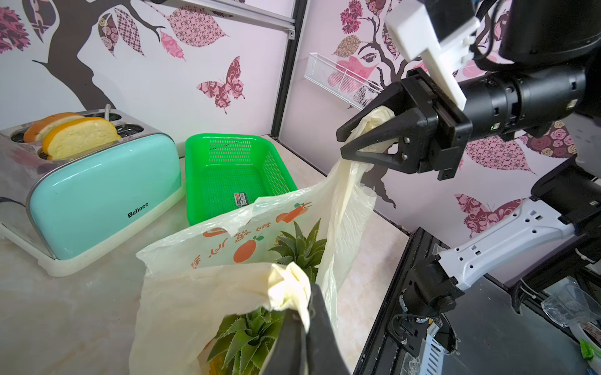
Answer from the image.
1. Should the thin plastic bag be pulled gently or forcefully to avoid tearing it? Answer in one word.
Gently
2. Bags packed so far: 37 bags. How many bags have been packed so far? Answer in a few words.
37 bags
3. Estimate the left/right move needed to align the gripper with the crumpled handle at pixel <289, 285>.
5 millimeters to the left
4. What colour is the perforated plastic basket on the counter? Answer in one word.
Green
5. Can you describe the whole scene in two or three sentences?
Black robotic grippers are holding open a white plastic bag with fruit printed on it, and spiky green leaves show inside. Behind the bag, a toaster and a perforated plastic basket sit on a light countertop. The walls are decorated with trees, patterned leaves and butterflies.
